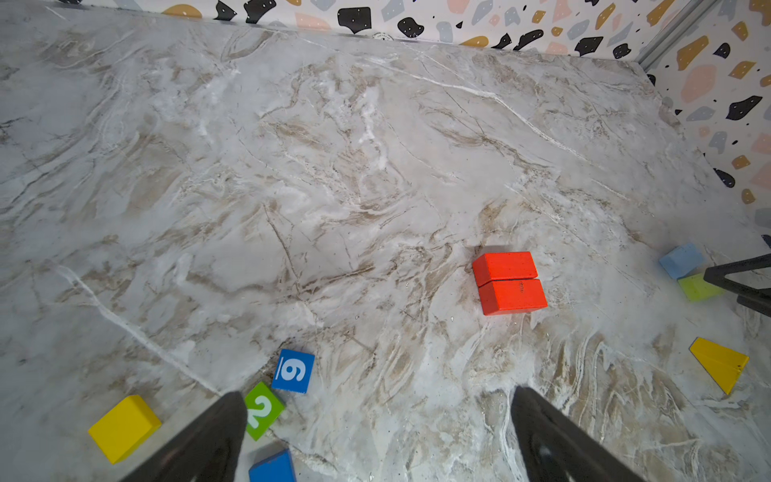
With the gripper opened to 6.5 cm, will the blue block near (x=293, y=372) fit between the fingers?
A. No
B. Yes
B. Yes
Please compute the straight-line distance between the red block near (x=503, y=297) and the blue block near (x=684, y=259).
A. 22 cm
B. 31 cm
B. 31 cm
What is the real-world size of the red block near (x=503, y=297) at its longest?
7 cm
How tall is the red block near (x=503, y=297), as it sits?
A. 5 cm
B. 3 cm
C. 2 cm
B. 3 cm
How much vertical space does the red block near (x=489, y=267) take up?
3 cm
